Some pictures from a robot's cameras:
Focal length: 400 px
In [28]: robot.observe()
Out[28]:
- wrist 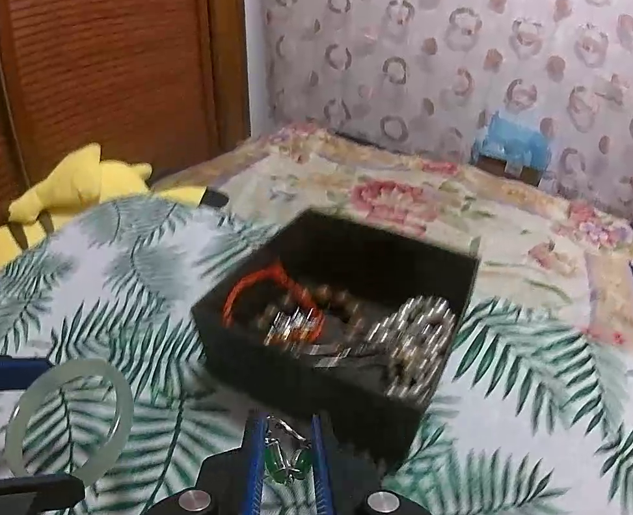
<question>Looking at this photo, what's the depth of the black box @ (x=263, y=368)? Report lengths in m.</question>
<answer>0.194</answer>
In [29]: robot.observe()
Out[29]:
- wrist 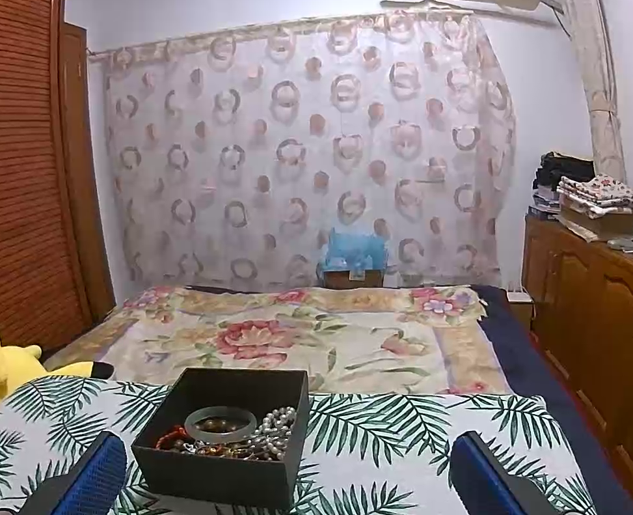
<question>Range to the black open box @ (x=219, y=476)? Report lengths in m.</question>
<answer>0.261</answer>
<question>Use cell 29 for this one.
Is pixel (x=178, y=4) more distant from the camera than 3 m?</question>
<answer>Nope</answer>
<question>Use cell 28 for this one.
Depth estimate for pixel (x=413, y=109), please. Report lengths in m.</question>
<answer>1.952</answer>
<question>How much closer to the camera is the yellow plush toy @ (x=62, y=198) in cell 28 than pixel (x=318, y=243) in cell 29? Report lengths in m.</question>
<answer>1.615</answer>
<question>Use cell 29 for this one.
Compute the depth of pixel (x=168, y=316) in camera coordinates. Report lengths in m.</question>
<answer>1.378</answer>
